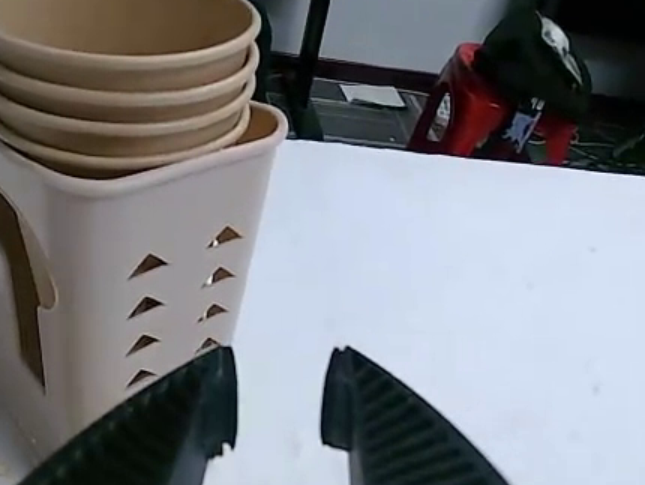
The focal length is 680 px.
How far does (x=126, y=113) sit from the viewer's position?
0.158 metres

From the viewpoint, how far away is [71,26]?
0.197 meters

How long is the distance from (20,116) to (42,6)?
0.154 ft

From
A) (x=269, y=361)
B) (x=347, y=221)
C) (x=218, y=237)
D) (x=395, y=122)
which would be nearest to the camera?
(x=218, y=237)

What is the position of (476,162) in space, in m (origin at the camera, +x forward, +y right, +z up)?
(0.515, 0.112, 0.058)

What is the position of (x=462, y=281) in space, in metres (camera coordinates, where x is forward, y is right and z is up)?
(0.406, 0.081, -0.023)

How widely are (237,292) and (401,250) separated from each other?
20.9 centimetres

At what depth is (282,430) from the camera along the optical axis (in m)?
0.302

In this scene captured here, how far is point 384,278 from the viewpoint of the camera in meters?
0.395

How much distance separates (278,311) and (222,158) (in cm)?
19.2

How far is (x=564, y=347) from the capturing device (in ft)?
1.251

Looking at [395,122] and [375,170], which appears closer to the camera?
[375,170]

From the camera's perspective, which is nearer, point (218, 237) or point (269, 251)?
point (218, 237)

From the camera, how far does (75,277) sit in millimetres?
176

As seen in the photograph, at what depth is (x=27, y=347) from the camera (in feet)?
0.745

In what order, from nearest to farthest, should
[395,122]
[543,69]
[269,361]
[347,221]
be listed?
[269,361], [347,221], [543,69], [395,122]

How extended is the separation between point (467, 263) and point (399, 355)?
0.095 meters

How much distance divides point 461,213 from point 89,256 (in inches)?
12.89

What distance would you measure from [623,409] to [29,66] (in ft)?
1.051

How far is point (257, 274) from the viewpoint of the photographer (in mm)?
378

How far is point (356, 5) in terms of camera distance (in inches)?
73.19

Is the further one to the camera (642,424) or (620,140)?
(620,140)

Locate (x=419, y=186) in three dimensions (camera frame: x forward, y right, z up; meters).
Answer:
(0.475, 0.066, 0.038)
